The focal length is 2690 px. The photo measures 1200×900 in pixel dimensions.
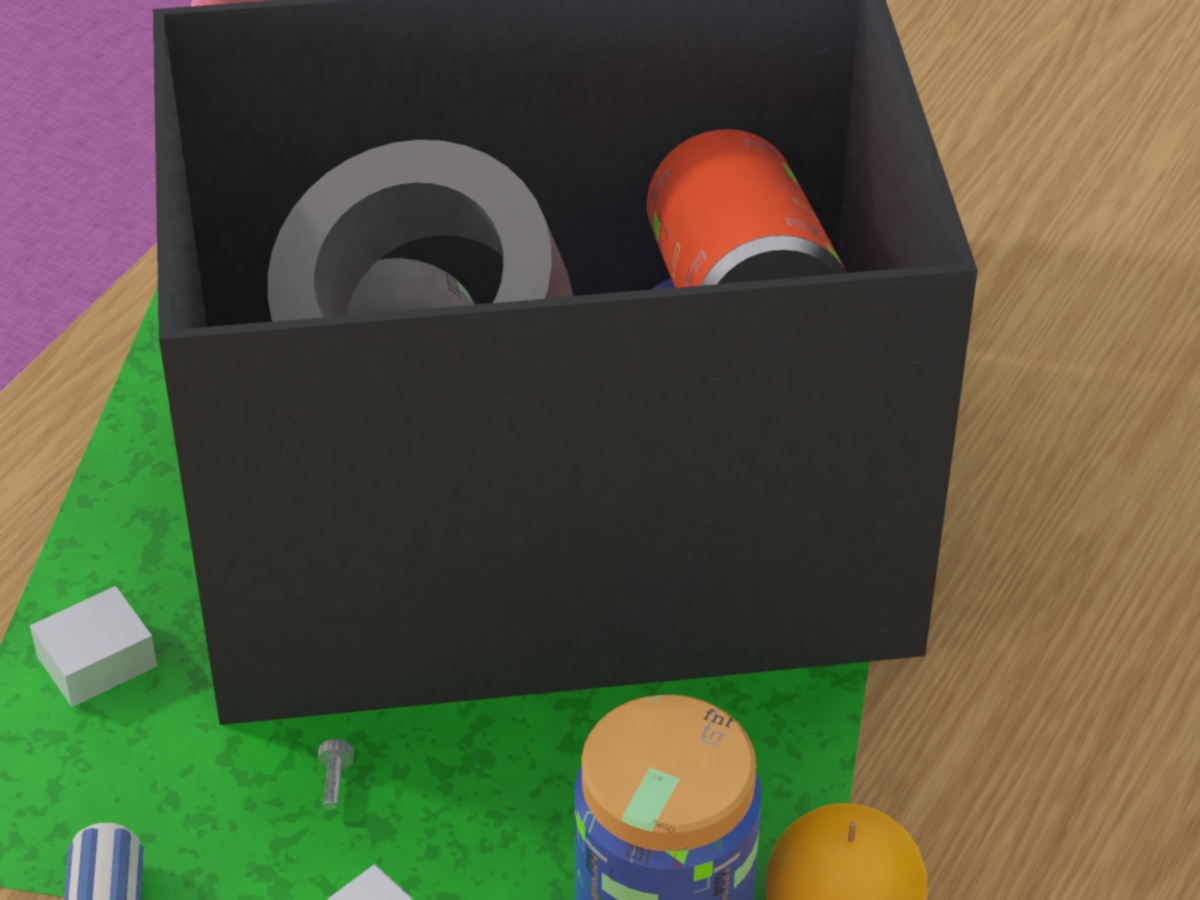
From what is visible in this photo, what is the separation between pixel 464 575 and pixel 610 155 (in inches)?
8.60

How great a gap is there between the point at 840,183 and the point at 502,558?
262mm

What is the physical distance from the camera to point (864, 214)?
1171mm

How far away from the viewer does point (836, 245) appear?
1238mm

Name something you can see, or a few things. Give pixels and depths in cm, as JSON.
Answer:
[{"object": "jar", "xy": [667, 805], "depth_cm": 96.1}, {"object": "block", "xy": [93, 646], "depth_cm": 112.4}]

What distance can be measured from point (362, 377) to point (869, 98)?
27.9cm

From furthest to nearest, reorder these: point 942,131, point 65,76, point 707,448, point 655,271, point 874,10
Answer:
point 65,76 > point 942,131 > point 655,271 > point 874,10 > point 707,448

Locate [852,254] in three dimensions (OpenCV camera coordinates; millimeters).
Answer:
(113, -88, 1207)

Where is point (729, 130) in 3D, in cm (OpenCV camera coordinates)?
(5.6, -13.8, 116.4)

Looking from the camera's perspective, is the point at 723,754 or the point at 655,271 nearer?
the point at 723,754

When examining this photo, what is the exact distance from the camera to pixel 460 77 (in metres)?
1.142

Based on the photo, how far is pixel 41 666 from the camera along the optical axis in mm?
1143

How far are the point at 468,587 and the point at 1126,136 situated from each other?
1.654 ft

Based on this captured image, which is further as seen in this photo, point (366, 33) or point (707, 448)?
point (366, 33)

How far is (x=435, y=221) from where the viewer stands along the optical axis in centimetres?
109.4

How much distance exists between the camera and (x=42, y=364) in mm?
1274

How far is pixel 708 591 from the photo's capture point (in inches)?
43.30

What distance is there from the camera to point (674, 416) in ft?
3.363
